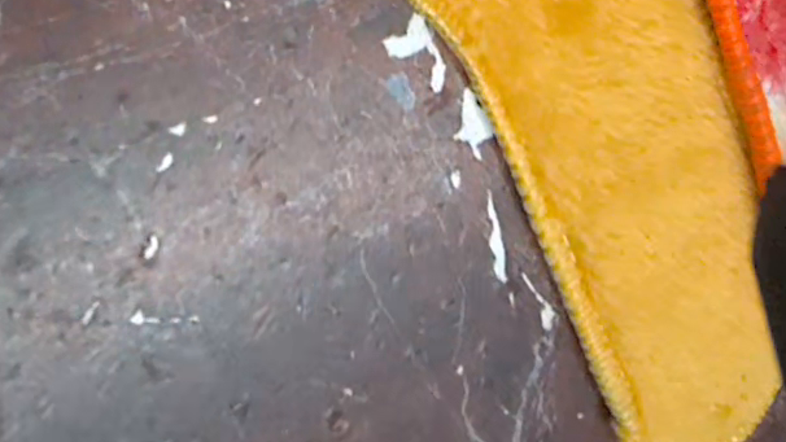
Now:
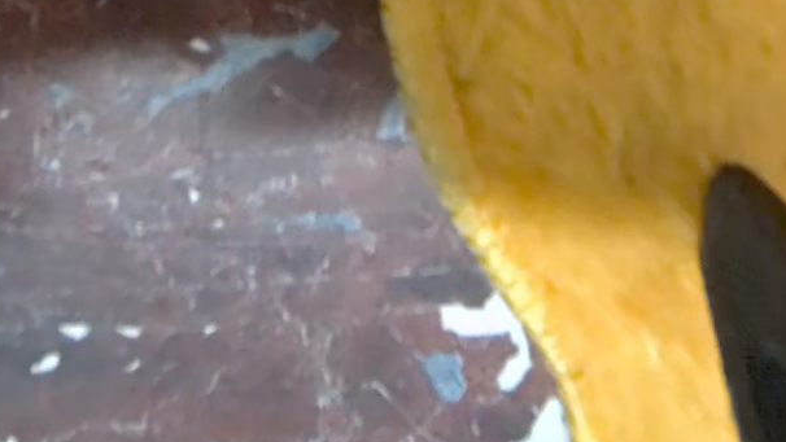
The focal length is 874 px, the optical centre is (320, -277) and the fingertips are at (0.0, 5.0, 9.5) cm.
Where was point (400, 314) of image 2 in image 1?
[362, 53]
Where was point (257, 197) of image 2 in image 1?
out of view
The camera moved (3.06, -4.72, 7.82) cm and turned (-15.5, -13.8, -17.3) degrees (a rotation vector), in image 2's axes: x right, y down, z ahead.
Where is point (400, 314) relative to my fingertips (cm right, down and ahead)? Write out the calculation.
In image 1: (362, 53)
Lens distortion: small
Corrected for the turn = (362, 53) rotated by (15.5, 13.8, 17.3) degrees = (504, -161)
Parallax in y = -161 - 314 = -475 px
Pixels from centre = -161 - (-277) = 116 px
Depth = (focal length * move down - pixels from centre * move ahead) / parallax = (874 * (-4.72) - 116 * 7.82) / (-475) = (-4125.28 - 907.12) / (-475) = -5032.4 / (-475) = 10.6 cm
Right of the camera ~ 1.0 cm
Down from the camera ~ 6.7 cm
Offset = (right, down, depth) - fingertips = (1.0, 6.7, 10.6) - (0.0, 5.0, 9.5) = (1.0, 1.7, 1.1) cm
If I closed now, would that point be between the fingertips? no
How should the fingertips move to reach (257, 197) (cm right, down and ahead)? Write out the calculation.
In image 1: out of view, so can't triangulate
Depth ~ 10.0 cm
Right of the camera ~ -0.7 cm
Down from the camera ~ 5.1 cm
Offset = (right, down, depth) - fingertips = (-0.7, 5.1, 10.0) - (0.0, 5.0, 9.5) = (-0.7, 0.1, 0.5) cm
If I closed now, would that point be between the fingertips? yes
